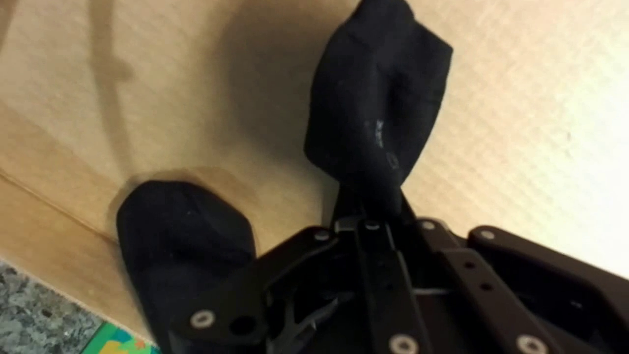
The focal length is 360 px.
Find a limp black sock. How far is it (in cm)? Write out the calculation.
Location: (184, 232)
Opposite edges: (135, 290), (217, 197)
Apparent size = √((217 - 135)² + (290 - 197)²) = 124 px
Physical size ≈ 6.2 cm
Distance = focal length × physical size / apparent size = 360 × 6.2 / 124 = 18.0 cm
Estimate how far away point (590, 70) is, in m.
0.15
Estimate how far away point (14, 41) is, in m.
0.17
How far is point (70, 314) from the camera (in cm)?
24.7
